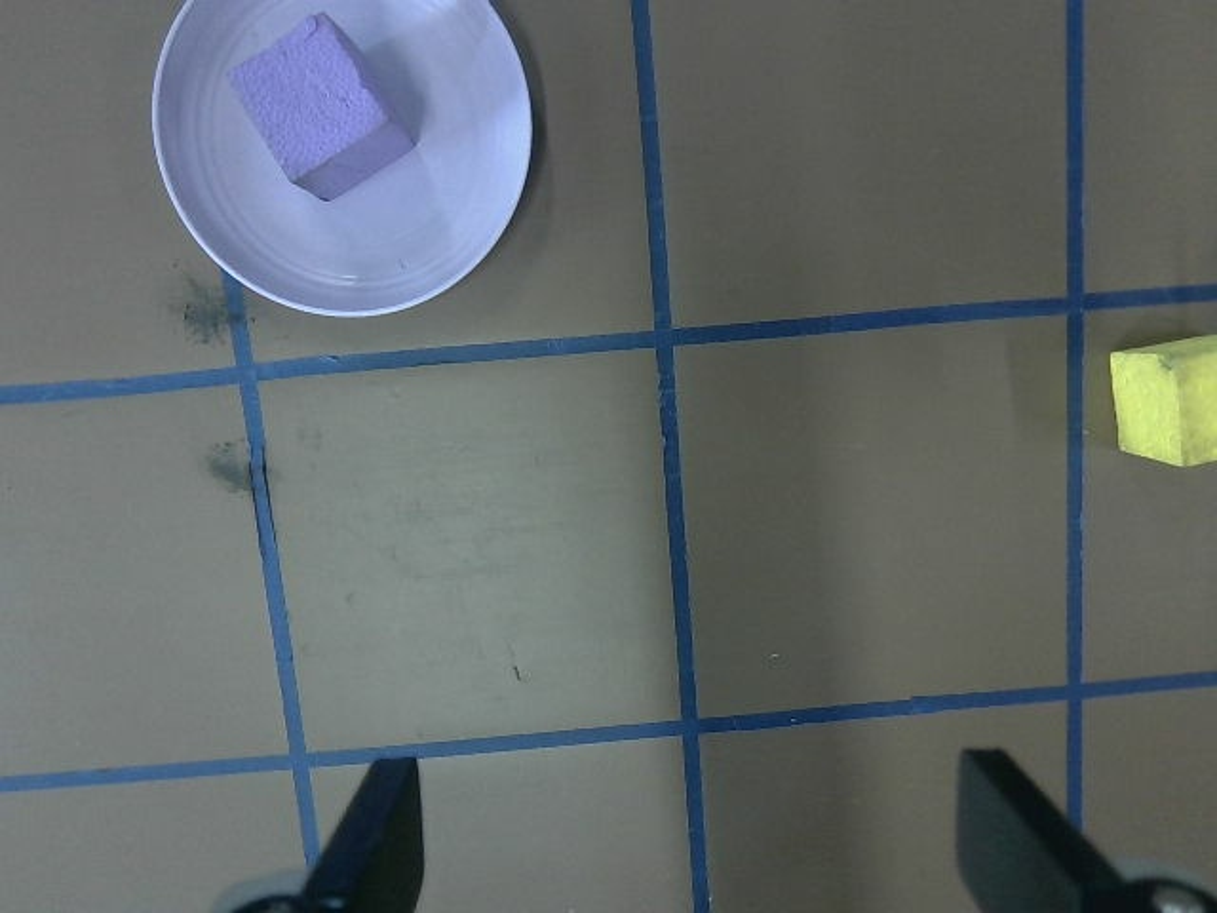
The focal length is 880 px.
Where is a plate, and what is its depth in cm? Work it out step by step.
Location: (404, 236)
Edges: (156, 157), (529, 157)
Span in the image = 529 - 156 = 373 px
Actual span ≈ 19.6 cm
Distance = focal length * actual span / span in the image = 880 * 19.6 / 373 = 46.2 cm
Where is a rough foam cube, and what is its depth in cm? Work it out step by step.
Location: (310, 96)
Edges: (278, 43), (364, 179)
Span in the image = sqrt((364 - 278)^2 + (179 - 43)^2) = 161 px
Actual span ≈ 7.7 cm
Distance = focal length * actual span / span in the image = 880 * 7.7 / 161 = 42.1 cm
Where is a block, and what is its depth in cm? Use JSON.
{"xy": [1164, 385], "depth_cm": 46.5}
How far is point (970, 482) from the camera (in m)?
0.522
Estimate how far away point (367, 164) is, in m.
0.461
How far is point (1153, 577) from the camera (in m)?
0.533
